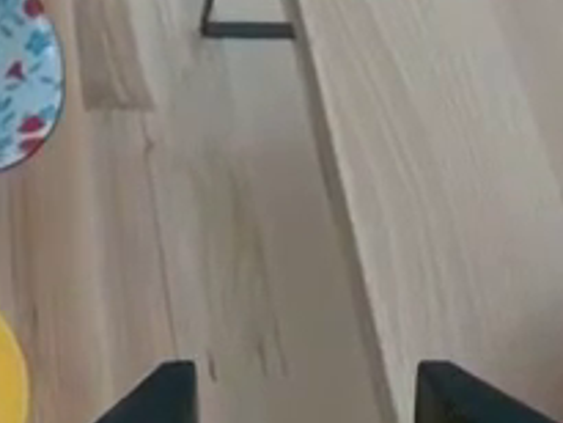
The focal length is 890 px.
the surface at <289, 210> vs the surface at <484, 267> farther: the surface at <289, 210>
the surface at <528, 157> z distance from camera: 35.9 cm
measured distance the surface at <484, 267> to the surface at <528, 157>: 5.7 cm
